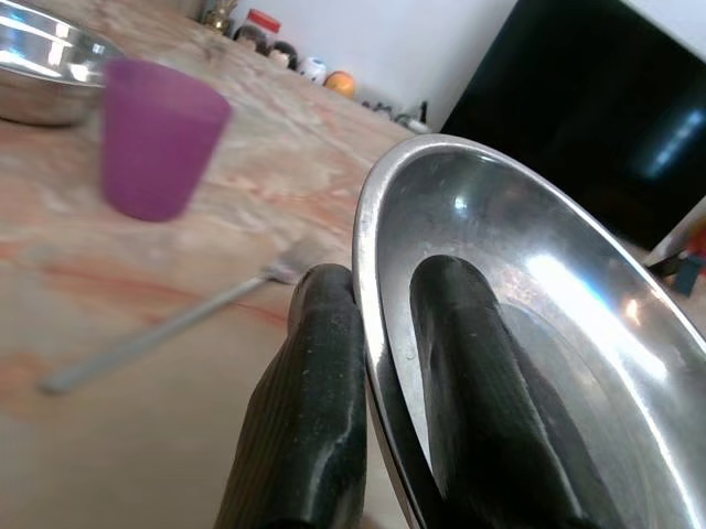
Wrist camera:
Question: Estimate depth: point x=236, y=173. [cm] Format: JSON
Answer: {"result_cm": 38.9}

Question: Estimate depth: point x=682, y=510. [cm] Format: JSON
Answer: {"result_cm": 15.9}

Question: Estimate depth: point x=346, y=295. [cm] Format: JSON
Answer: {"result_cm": 8.4}

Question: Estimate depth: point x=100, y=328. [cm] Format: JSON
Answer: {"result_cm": 20.2}

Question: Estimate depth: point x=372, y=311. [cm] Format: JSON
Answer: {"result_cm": 8.5}

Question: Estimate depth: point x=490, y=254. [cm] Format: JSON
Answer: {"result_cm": 19.0}

